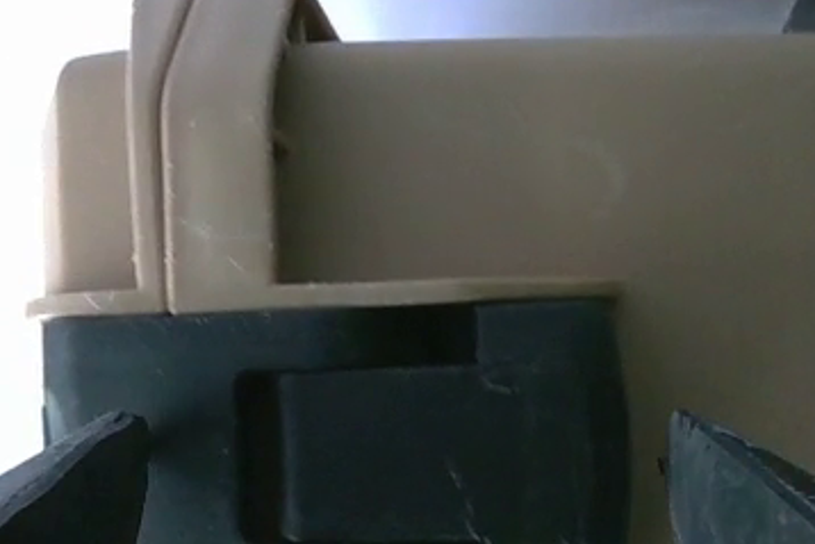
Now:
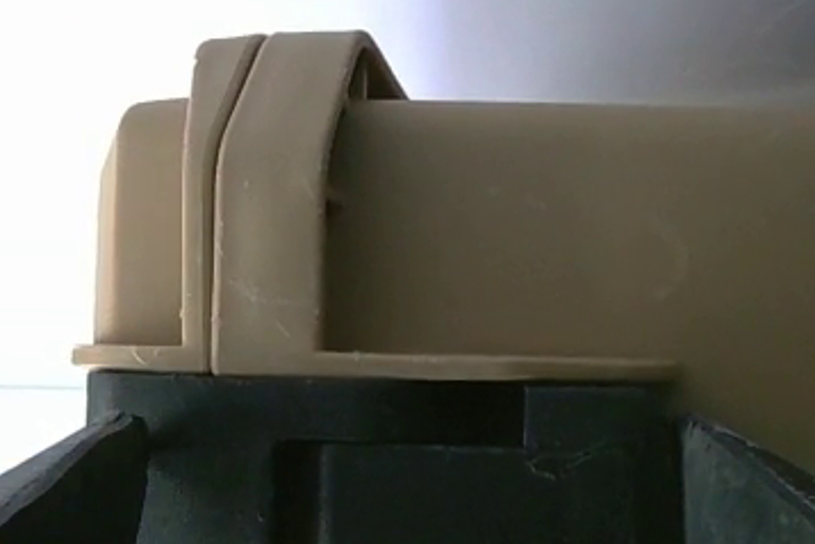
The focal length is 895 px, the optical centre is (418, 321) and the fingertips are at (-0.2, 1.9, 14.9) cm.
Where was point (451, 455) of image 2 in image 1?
[409, 376]
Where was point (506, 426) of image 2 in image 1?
[460, 345]
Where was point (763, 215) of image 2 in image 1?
[691, 130]
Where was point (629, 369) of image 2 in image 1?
[574, 286]
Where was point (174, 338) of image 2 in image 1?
[128, 281]
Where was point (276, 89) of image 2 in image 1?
[216, 33]
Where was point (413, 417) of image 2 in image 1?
[370, 342]
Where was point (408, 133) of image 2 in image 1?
[347, 72]
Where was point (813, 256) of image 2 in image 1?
[740, 165]
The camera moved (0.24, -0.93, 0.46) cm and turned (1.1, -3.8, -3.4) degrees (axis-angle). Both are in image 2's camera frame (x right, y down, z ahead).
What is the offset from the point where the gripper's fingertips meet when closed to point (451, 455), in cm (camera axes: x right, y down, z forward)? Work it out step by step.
Match in image 1: (409, 376)
Lens distortion: small
Corrected for the turn = (409, 376) rotated by (-1.1, 3.8, 3.4) degrees = (465, 394)
Shift in y = 394 - 455 = -61 px
Pixels from centre = 394 - 321 = 73 px
Depth = (focal length * move down - pixels from centre * move ahead) / shift = (895 * (-0.93) - 73 * 0.46) / (-61) = (-832.35 - 33.58) / (-61) = -865.93 / (-61) = 14.2 cm
Right of the camera = (x - centre x) * depth / focal length = (451 - 418) * 14.2 / 895 = 0.5 cm
Down from the camera = (y - centre y) * depth / focal length = (455 - 321) * 14.2 / 895 = 2.1 cm
Offset = (right, down, depth) - fingertips = (0.5, 2.1, 14.2) - (-0.2, 1.9, 14.9) = (0.7, 0.2, -0.7) cm
Between the fingers? yes
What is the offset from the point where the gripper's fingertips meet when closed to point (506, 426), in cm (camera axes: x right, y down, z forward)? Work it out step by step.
Match in image 1: (460, 345)
Lens distortion: small
Corrected for the turn = (460, 345) rotated by (-1.1, 3.8, 3.4) degrees = (518, 367)
Shift in y = 367 - 426 = -59 px
Pixels from centre = 367 - 321 = 46 px
Depth = (focal length * move down - pixels from centre * move ahead) / shift = (895 * (-0.93) - 46 * 0.46) / (-59) = (-832.35 - 21.16) / (-59) = -853.51 / (-59) = 14.5 cm
Right of the camera = (x - centre x) * depth / focal length = (506 - 418) * 14.5 / 895 = 1.4 cm
Down from the camera = (y - centre y) * depth / focal length = (426 - 321) * 14.5 / 895 = 1.7 cm
Offset = (right, down, depth) - fingertips = (1.4, 1.7, 14.5) - (-0.2, 1.9, 14.9) = (1.6, -0.2, -0.4) cm
Between the fingers? yes
